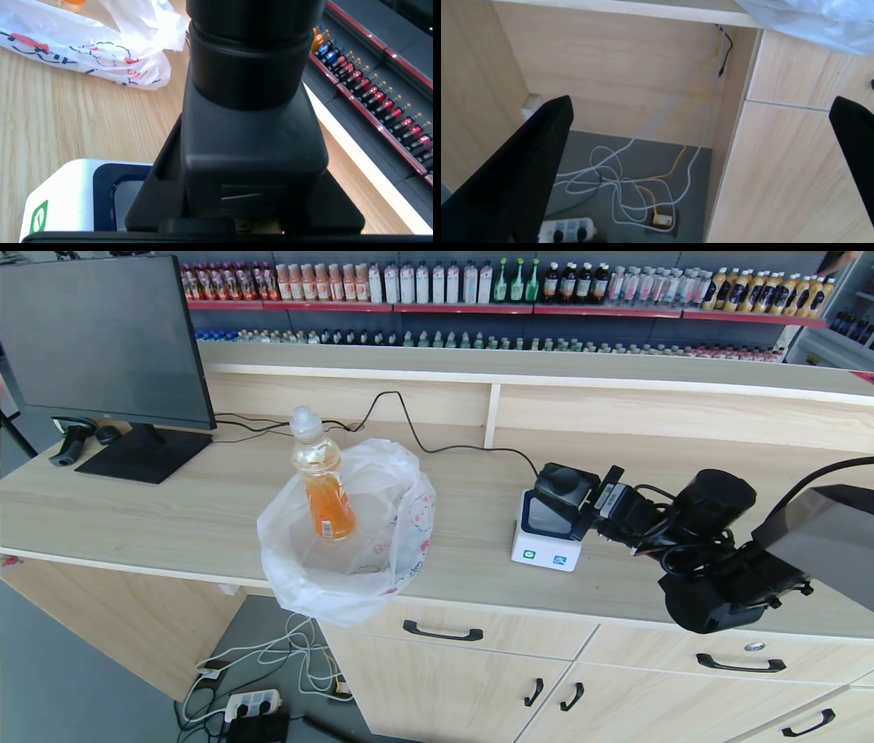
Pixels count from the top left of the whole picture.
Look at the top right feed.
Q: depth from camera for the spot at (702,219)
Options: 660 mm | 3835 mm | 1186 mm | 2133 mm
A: 1186 mm
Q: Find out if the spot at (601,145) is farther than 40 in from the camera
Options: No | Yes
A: Yes
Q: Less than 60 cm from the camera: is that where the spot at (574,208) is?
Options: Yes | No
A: No
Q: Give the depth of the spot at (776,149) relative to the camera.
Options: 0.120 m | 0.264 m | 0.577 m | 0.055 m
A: 0.577 m
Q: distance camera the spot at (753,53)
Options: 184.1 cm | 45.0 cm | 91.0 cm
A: 45.0 cm
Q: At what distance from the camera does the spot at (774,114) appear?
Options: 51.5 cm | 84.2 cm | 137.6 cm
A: 51.5 cm
